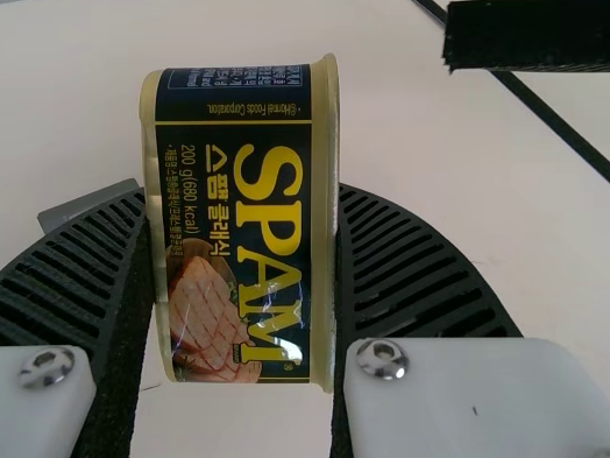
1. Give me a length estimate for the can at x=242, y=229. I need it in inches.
About 3.2 inches.
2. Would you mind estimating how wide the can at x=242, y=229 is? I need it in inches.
About 1.8 inches.
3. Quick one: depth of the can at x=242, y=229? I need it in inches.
About 4.4 inches.
